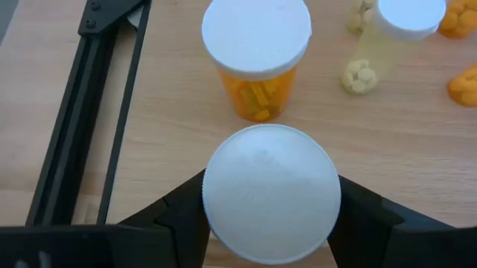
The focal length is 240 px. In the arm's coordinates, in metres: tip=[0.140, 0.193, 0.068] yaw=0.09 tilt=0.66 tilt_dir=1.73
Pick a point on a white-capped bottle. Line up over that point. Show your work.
White-capped bottle: pixel (271, 193)
Going straight down, the gripper lands at: (263, 178)
Gap right in the image ≈ 0.001 m
Gap up in the image ≈ -0.009 m
Image right, in the arm's axes = (cos(yaw), sin(yaw)) = (cos(0.09), sin(0.09)) = (0.996, 0.090)
Image up, in the arm's axes = (-sin(yaw), cos(yaw)) = (-0.090, 0.996)
Move = gap right × image right + gap up × image up = 0.001 × (0.996, 0.090) + (-0.009) × (-0.090, 0.996) = (0.002, -0.009) m
New position = tip + move = (0.140, 0.193) + (0.002, -0.009) = (0.142, 0.184) m
Distance to move = √(0.002² + (-0.009)²) = 0.009 m
Lined up before moving (within 0.02 m)? 0.009 < 0.02, so yes
